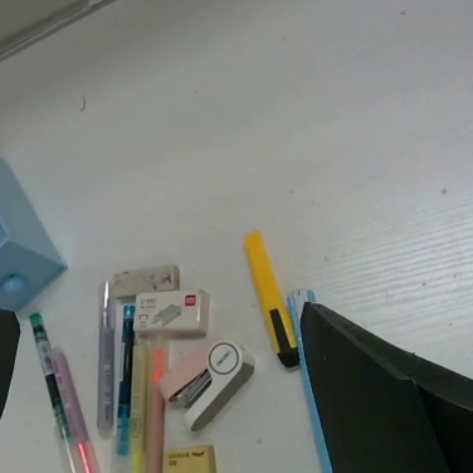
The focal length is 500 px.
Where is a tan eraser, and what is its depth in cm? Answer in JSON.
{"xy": [190, 464], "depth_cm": 32.6}
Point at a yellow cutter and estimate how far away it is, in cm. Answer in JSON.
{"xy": [271, 297], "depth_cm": 34.3}
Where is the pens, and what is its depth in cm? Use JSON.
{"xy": [127, 383], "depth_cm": 37.2}
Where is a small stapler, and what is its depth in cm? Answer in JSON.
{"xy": [211, 376], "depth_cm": 32.6}
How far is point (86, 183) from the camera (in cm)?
46.3
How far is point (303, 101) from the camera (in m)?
0.39
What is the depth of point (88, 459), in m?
0.37
